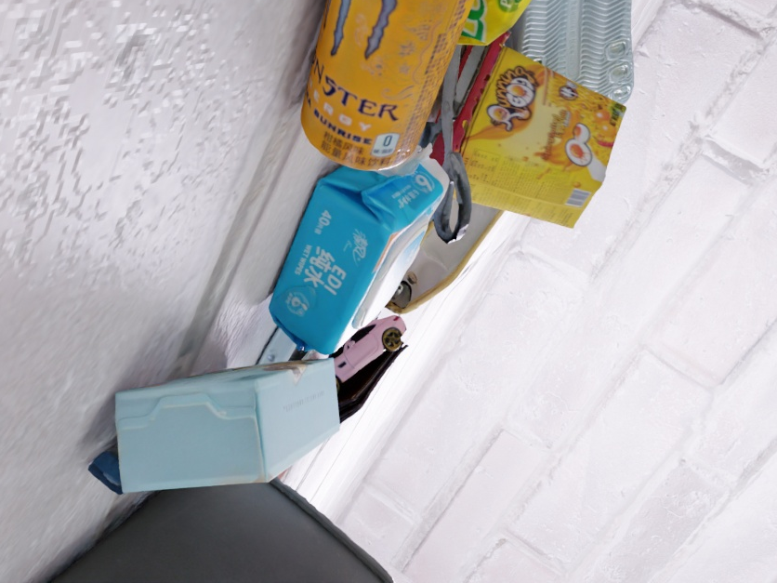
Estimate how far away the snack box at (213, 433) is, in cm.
48.3
